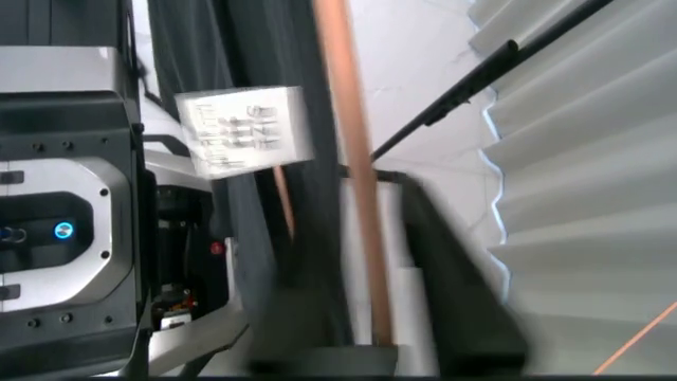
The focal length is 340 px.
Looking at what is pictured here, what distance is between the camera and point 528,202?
1.282 metres

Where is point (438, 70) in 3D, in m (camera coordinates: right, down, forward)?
(0.445, -0.521, 1.493)

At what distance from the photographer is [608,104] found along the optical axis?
102.7 centimetres

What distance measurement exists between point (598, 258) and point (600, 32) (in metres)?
0.713

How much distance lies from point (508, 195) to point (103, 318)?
4.641 ft

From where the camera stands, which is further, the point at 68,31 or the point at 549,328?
the point at 549,328

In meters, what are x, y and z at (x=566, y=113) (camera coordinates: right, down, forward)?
(0.772, -0.255, 1.140)

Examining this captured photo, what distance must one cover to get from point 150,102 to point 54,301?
92.3cm

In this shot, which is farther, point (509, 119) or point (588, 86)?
point (509, 119)

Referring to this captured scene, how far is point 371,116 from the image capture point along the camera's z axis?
133.2 centimetres

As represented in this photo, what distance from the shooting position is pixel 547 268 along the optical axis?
117.3 cm

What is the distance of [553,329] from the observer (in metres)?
1.106

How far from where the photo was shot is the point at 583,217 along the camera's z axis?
109.1 cm

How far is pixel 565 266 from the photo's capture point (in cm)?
111.0

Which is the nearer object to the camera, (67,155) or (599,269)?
(67,155)

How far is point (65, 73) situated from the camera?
1.121ft

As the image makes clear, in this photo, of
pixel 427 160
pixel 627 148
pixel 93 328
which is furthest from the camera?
pixel 427 160

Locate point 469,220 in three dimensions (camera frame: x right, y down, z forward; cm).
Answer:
(53.0, 12.4, 137.0)

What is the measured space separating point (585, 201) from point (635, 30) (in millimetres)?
516

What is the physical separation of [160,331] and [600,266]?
120.1cm

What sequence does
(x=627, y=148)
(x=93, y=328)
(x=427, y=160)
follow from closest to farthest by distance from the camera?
(x=93, y=328) < (x=627, y=148) < (x=427, y=160)

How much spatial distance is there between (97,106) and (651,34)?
1323mm

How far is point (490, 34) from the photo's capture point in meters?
1.484
